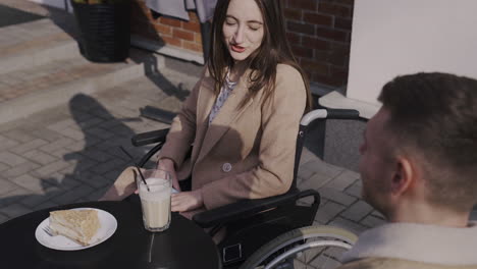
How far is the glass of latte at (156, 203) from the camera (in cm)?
222.9
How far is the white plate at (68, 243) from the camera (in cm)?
216.8
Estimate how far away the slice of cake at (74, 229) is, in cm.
216.8
